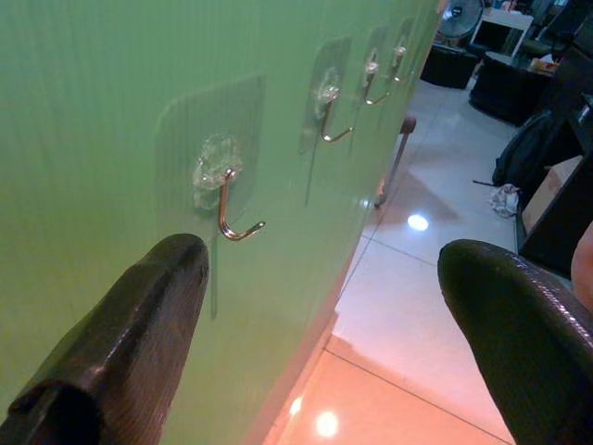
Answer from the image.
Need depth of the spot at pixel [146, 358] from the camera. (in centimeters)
6.3 centimeters

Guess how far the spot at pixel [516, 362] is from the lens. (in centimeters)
7.2 centimeters

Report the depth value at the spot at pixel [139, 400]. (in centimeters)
6.2 centimeters

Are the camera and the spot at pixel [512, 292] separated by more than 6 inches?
no

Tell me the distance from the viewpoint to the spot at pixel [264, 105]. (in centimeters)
14.6 centimeters

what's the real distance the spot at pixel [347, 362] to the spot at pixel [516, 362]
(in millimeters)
958 millimeters

